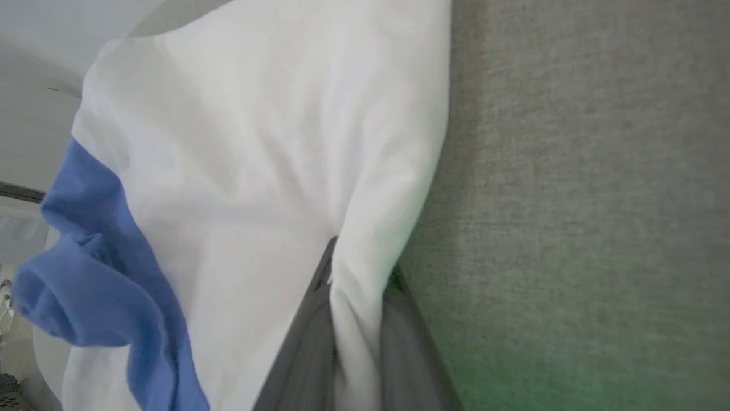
the point at [561, 120] camera distance (cm): 7.7
camera depth of the point at [192, 149] (cm): 13.6
estimated depth of the point at [544, 117] (cm): 7.9
depth reading for the point at [483, 257] (cm): 8.1
